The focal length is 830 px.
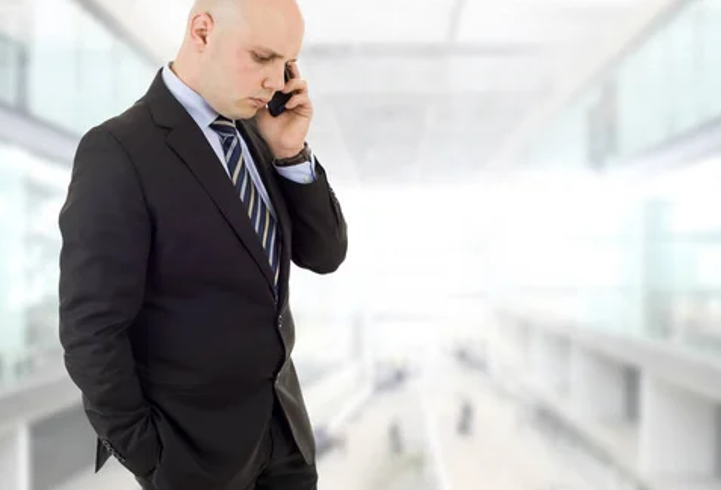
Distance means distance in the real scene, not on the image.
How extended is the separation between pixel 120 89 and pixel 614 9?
9.56 ft

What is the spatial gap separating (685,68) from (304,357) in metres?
4.69

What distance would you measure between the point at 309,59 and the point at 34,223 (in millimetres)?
2093

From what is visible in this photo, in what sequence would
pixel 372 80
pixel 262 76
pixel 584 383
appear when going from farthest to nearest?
pixel 584 383
pixel 372 80
pixel 262 76

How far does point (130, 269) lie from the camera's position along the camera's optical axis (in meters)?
1.04

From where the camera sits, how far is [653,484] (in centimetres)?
574

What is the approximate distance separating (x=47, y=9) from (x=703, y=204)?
3.29 m

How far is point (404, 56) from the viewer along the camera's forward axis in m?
4.87

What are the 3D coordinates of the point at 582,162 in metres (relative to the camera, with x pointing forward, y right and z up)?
(6.83, 1.85, 0.69)

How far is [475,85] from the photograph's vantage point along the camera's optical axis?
547 centimetres

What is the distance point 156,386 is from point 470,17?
3.66m

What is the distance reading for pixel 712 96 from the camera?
393cm

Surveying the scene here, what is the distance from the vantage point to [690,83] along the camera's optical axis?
4250 mm

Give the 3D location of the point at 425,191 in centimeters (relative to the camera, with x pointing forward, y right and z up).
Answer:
(663, 52, 43)

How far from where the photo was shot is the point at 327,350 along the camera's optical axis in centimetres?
782

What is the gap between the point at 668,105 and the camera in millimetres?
4655

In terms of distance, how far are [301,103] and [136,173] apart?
0.27 metres

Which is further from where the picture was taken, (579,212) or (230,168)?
(579,212)

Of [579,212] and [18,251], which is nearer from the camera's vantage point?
[18,251]

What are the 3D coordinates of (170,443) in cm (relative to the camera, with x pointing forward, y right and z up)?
(111, -25, -26)

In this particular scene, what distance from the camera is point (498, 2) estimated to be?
4.20m

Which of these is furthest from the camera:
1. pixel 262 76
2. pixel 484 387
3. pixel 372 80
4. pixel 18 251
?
pixel 484 387

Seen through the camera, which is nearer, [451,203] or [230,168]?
[230,168]
